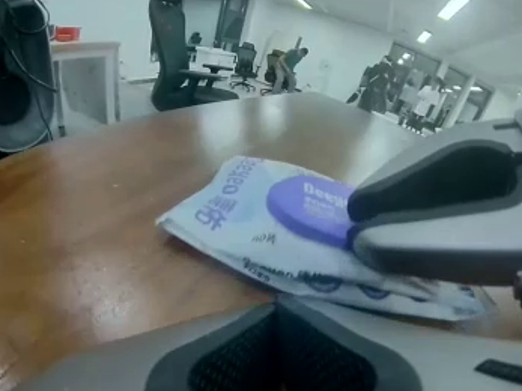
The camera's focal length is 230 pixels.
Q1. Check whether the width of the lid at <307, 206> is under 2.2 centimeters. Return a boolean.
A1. False

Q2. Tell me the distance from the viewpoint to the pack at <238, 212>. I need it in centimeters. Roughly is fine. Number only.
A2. 13

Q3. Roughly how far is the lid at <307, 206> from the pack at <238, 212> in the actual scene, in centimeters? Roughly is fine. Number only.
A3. 4

